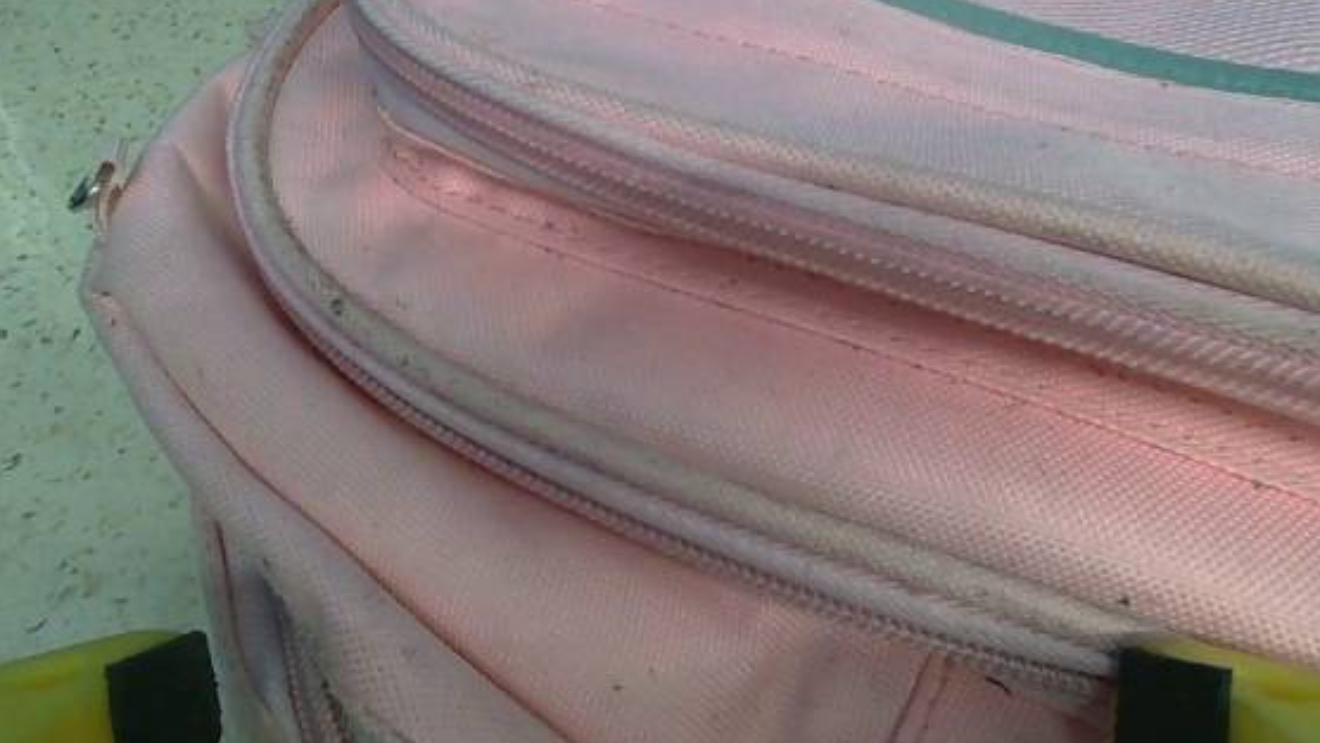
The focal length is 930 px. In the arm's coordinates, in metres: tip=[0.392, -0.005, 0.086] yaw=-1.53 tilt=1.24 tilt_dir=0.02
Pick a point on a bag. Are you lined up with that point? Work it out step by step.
Bag: pixel (832, 324)
Going straight down, the gripper lands at: (653, 710)
Error right in the image ≈ 0.018 m
Error up in the image ≈ 0.035 m
Image right, in the arm's axes = (cos(yaw), sin(yaw)) = (cos(-1.53), sin(-1.53)) = (0.041, -0.999)
Image up, in the arm's axes = (-sin(yaw), cos(yaw)) = (0.999, 0.041)
Move = error right · image right + error up · image up = 0.018 · (0.041, -0.999) + 0.035 · (0.999, 0.041) = (0.036, -0.017) m
New position = tip + move = (0.392, -0.005) + (0.036, -0.017) = (0.428, -0.022) m
Distance to move = √(0.036² + (-0.017)²) = 0.040 m
Lined up (within 0.02 m)? 0.040 ≥ 0.02, so no
